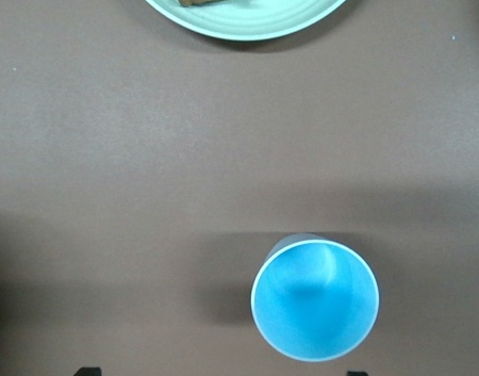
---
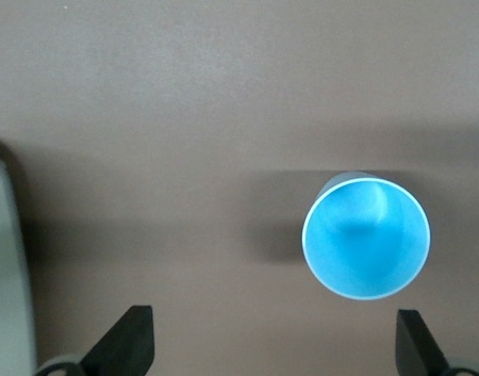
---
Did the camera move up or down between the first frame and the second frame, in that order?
down

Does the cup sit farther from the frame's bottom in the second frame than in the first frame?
yes

